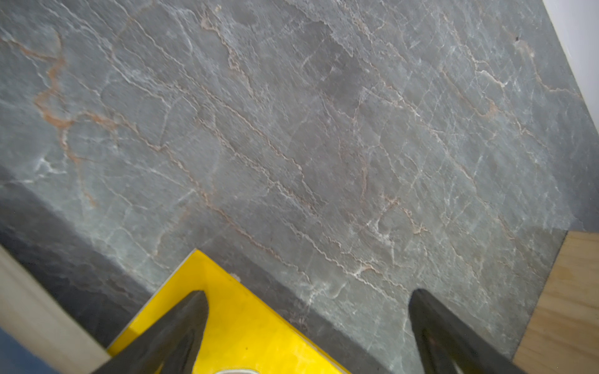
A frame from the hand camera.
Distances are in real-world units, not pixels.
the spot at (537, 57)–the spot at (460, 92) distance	5 in
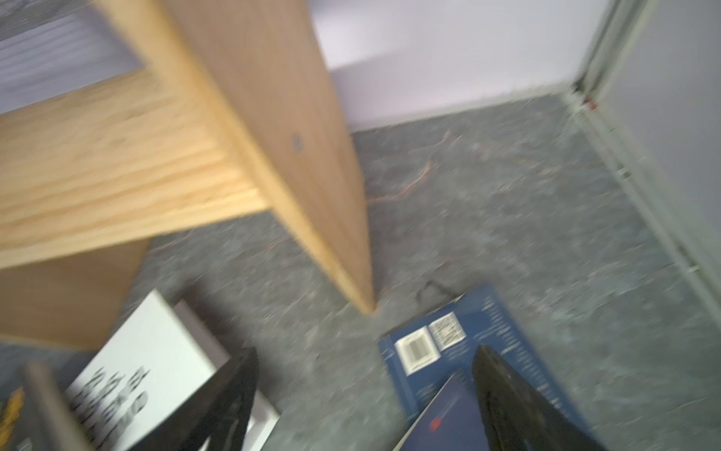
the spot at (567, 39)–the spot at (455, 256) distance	14 in
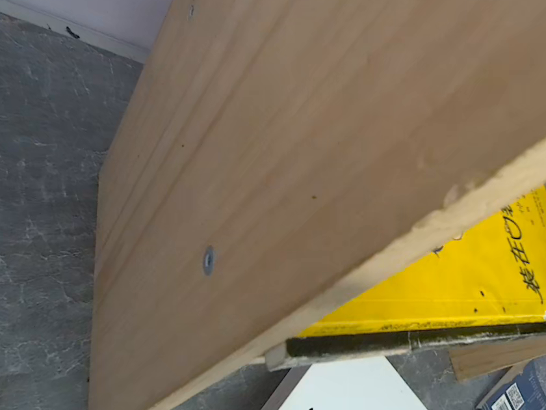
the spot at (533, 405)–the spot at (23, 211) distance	23 in
